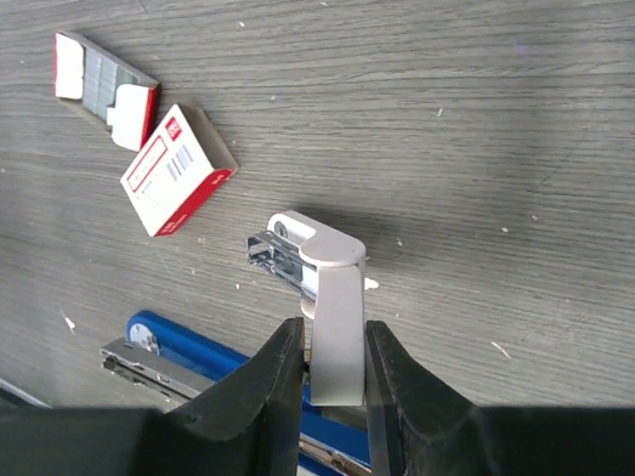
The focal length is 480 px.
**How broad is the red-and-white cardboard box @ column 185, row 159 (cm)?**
Somewhere near 4.2 cm.

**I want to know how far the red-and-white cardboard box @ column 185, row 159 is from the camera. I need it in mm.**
The red-and-white cardboard box @ column 185, row 159 sits about 233 mm away.

